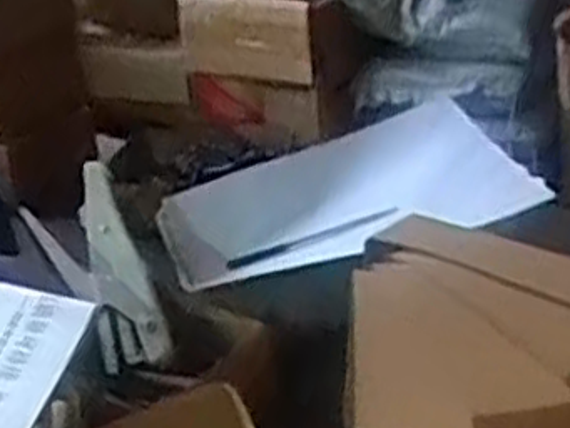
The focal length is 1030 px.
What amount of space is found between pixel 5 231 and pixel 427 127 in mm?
322

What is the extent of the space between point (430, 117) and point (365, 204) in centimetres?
8.4

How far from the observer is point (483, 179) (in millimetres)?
774

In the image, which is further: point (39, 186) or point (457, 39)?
point (457, 39)

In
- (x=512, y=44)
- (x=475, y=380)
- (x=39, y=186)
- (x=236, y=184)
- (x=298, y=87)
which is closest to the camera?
(x=475, y=380)

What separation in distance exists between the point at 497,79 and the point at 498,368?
1.353m

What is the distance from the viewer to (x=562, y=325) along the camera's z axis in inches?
21.97

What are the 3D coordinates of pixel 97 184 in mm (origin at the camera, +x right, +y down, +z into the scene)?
(-137, -21, 754)

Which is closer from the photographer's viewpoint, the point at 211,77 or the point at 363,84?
the point at 363,84

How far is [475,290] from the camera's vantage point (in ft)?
1.930

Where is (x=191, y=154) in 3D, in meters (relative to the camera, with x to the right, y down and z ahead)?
(-0.088, -0.056, 0.971)

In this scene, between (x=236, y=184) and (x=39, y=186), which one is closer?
(x=236, y=184)

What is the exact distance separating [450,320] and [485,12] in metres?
1.156

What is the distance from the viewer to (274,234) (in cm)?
83.5

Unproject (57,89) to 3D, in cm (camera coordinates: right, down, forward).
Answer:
(-21.6, -11.8, 97.4)

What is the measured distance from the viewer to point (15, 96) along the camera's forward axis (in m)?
0.939

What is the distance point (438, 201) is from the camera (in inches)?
31.25

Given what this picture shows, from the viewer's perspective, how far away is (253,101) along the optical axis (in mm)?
2059

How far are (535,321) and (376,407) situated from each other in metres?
0.098

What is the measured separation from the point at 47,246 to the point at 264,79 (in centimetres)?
129.5

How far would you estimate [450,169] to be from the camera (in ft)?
2.547

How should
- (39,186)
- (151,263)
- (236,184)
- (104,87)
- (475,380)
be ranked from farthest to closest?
(104,87)
(39,186)
(236,184)
(151,263)
(475,380)

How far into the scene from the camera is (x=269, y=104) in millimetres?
2067
